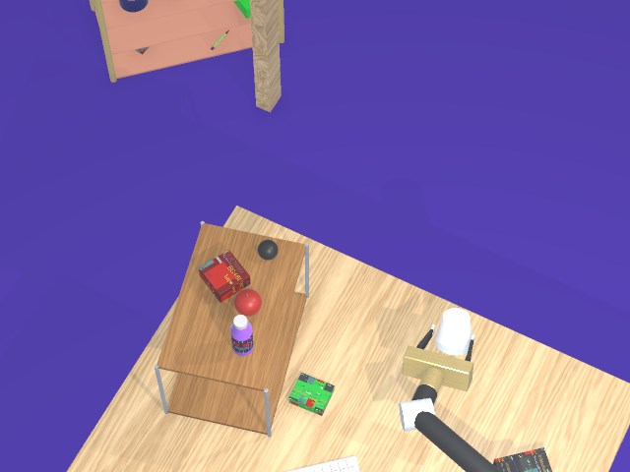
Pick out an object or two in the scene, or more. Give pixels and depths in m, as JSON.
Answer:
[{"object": "ball", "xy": [268, 250], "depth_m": 3.340}, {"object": "bottle", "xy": [241, 335], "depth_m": 3.176}]

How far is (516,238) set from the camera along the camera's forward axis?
4.652m

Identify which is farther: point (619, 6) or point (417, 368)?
point (619, 6)

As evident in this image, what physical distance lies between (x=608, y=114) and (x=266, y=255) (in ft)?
6.357

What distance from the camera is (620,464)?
4276 millimetres

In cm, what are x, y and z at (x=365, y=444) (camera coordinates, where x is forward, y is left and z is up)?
(342.9, -11.8, -48.6)

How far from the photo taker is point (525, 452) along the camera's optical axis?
3.334 m

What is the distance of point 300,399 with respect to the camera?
3457mm

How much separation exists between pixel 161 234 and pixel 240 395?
50.31 inches

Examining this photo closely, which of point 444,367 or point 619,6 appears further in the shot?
point 619,6

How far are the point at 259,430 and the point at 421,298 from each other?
52.6 centimetres

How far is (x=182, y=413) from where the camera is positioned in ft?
11.345

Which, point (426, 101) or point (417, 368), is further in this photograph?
point (426, 101)

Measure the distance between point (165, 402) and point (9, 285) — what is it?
1323 millimetres

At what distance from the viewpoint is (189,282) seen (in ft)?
10.988

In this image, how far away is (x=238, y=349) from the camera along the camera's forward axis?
3.231 metres

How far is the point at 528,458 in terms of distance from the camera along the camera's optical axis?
332.7 cm

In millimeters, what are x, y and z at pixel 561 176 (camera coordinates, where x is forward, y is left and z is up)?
(4766, -797, 192)
